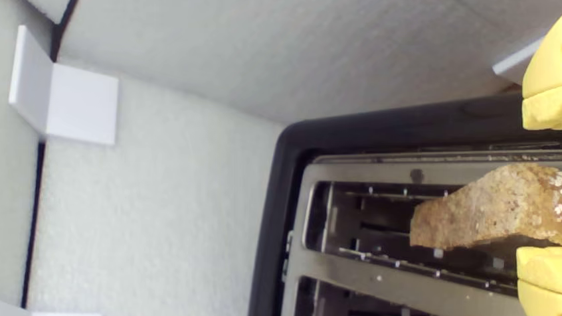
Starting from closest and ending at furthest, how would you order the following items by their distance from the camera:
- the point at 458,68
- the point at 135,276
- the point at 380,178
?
the point at 380,178 → the point at 135,276 → the point at 458,68

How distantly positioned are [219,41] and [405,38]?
182 millimetres

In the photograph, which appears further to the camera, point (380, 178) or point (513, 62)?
point (513, 62)

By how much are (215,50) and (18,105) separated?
188mm

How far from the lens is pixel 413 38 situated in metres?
0.501

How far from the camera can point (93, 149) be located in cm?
46.7

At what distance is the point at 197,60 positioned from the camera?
0.508 m

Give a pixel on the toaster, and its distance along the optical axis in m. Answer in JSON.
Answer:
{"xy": [273, 222], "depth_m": 0.419}

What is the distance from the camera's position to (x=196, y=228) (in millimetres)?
494

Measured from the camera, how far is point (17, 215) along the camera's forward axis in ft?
1.255

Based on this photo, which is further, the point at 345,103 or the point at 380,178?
the point at 345,103

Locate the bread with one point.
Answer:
[512, 216]

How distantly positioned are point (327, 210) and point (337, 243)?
0.028m

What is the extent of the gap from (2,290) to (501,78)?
529 mm

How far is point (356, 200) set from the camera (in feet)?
1.323

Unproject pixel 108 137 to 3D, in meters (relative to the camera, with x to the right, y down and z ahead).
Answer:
(-0.168, -0.020, 0.477)

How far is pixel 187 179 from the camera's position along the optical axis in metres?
0.511

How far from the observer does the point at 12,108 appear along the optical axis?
400 mm

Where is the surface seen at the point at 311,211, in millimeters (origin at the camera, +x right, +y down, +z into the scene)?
(24, 43, 392)
